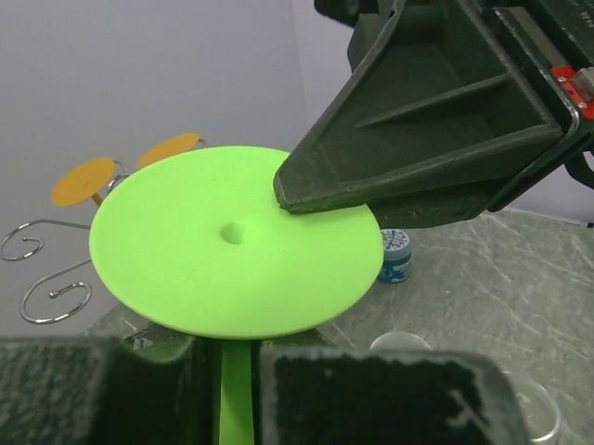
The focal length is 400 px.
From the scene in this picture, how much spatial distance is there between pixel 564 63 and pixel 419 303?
56.1 centimetres

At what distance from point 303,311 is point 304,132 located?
1011 mm

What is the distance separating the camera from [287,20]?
89.8 cm

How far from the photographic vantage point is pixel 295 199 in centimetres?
10.9

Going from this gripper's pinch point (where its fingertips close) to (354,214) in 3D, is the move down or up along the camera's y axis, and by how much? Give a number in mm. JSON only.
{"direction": "up", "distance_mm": 21}

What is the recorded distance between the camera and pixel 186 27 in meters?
0.705

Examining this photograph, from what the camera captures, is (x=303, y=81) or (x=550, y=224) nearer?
(x=550, y=224)

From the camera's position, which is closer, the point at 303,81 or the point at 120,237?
the point at 120,237

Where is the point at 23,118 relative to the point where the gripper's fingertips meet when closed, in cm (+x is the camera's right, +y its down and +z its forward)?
(-37.1, -16.8, 38.8)

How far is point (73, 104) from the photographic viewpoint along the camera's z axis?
1.921ft

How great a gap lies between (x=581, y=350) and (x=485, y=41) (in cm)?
56.6

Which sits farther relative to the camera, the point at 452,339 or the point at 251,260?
the point at 452,339

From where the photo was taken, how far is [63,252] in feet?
2.076

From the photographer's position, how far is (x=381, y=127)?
12.6 cm

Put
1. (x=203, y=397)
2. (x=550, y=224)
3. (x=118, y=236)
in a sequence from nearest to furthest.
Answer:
(x=203, y=397) → (x=118, y=236) → (x=550, y=224)

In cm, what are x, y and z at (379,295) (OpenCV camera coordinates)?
(13.3, 11.9, 67.1)

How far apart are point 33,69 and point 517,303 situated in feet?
2.563

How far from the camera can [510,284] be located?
656mm

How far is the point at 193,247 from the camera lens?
0.093m

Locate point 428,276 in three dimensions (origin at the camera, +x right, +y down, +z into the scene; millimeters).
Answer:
(217, 91, 691)

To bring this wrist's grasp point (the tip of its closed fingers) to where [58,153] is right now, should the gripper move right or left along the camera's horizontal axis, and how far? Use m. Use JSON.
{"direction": "left", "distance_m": 0.350}

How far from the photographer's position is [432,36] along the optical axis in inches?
5.70

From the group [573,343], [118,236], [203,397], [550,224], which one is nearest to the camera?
[203,397]

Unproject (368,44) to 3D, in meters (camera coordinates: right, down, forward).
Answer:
(0.030, -0.076, 0.173)

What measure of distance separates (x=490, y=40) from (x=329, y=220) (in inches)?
3.13

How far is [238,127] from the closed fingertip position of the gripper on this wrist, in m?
0.765

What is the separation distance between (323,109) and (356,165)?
929mm
